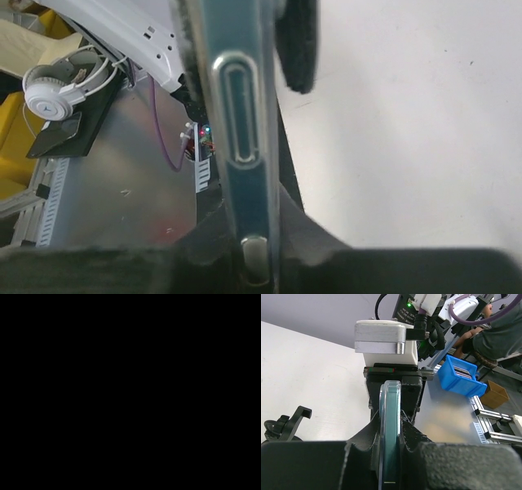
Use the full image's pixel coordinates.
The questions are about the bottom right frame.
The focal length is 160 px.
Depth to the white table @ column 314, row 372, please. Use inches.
Approximately 22.5 inches.
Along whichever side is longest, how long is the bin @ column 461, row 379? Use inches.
Approximately 10.3 inches.
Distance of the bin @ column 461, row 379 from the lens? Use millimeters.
It's roughly 769 millimeters from the lens.
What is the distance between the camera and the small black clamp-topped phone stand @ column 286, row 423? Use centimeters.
That's 23.9 centimeters.
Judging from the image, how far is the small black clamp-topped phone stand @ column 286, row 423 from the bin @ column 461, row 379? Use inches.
28.8 inches
